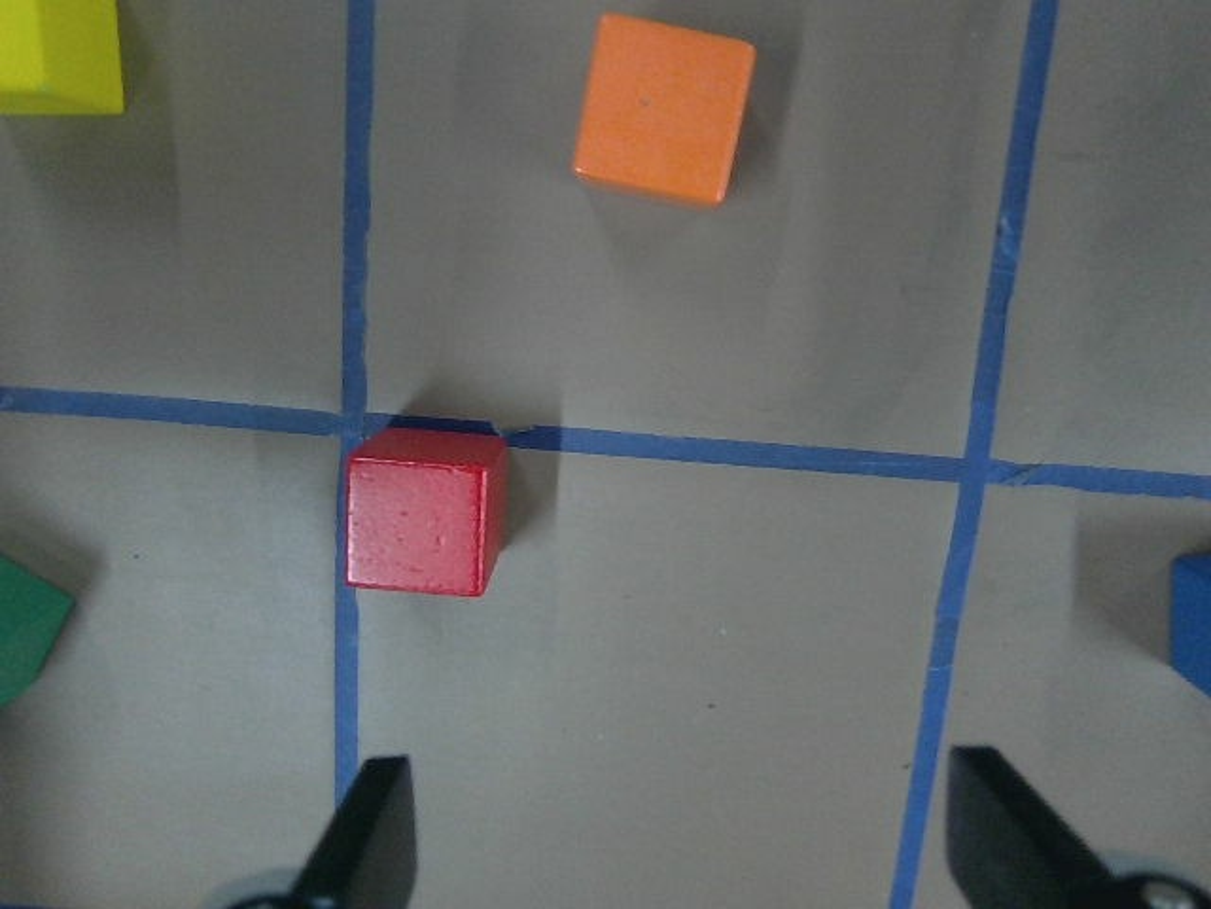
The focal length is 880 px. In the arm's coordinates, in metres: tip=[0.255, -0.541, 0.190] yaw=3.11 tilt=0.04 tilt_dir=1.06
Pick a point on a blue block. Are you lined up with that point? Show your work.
Blue block: pixel (1183, 658)
Spot straight below the gripper: (649, 527)
Gap right in the image ≈ 0.212 m
Gap up in the image ≈ -0.056 m
Image right, in the arm's axes = (cos(yaw), sin(yaw)) = (cos(3.11), sin(3.11)) = (-1.000, 0.032)
Image up, in the arm's axes = (-sin(yaw), cos(yaw)) = (-0.032, -1.000)
Move = gap right × image right + gap up × image up = 0.212 × (-1.000, 0.032) + (-0.056) × (-0.032, -1.000) = (-0.210, 0.063) m
Target = tip + move = (0.255, -0.541) + (-0.210, 0.063) = (0.045, -0.478) m
Length of the move = √((-0.210)² + 0.063²) = 0.219 m
Lined up (within 0.02 m)? 0.219 ≥ 0.02, so no
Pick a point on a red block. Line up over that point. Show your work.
Red block: pixel (426, 491)
Spot straight below the gripper: (649, 527)
Gap right in the image ≈ -0.077 m
Gap up in the image ≈ 0.026 m
Image right, in the arm's axes = (cos(yaw), sin(yaw)) = (cos(3.11), sin(3.11)) = (-1.000, 0.032)
Image up, in the arm's axes = (-sin(yaw), cos(yaw)) = (-0.032, -1.000)
Move = gap right × image right + gap up × image up = -0.077 × (-1.000, 0.032) + 0.026 × (-0.032, -1.000) = (0.076, -0.028) m
Target = tip + move = (0.255, -0.541) + (0.076, -0.028) = (0.331, -0.569) m
Length of the move = √(0.076² + (-0.028)²) = 0.081 m
Lined up to begin with (within 0.02 m)? 0.081 ≥ 0.02, so no
